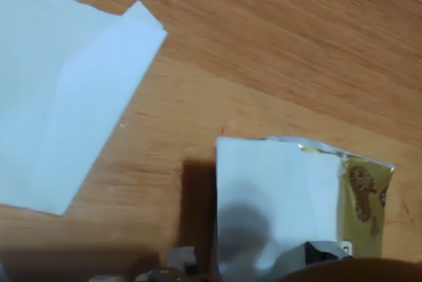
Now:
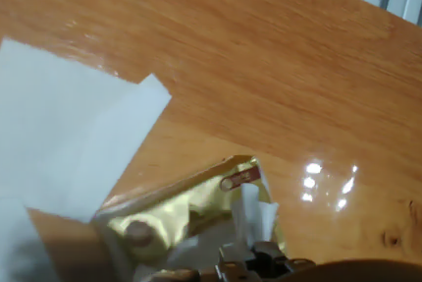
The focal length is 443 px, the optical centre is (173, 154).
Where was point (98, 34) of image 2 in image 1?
out of view
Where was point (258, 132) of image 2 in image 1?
[276, 72]
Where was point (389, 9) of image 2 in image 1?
out of view
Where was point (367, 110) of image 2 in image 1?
[404, 48]
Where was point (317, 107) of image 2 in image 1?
[346, 43]
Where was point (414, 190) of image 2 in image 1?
out of view
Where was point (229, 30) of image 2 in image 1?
out of view
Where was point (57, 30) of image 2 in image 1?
out of view
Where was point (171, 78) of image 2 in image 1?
out of view
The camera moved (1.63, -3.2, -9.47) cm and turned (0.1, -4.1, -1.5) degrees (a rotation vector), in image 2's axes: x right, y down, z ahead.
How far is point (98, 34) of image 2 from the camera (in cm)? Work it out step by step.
Match in image 1: out of view, so can't triangulate
Depth ~ 34.3 cm
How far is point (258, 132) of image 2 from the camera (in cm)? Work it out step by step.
Match in image 1: (276, 72)
Lens distortion: small
With the camera's turn undone = (276, 72) rotated by (-0.1, 4.1, 1.5) degrees = (312, 74)
Shift in y = 74 - 132 = -58 px
Pixels from centre = 74 - 154 = -80 px
Depth = (focal length * move down - pixels from centre * move ahead) / shift = (443 * (-3.2) - (-80) * (-9.47)) / (-58) = (-1417.6 - 757.6) / (-58) = -2175.2 / (-58) = 37.5 cm
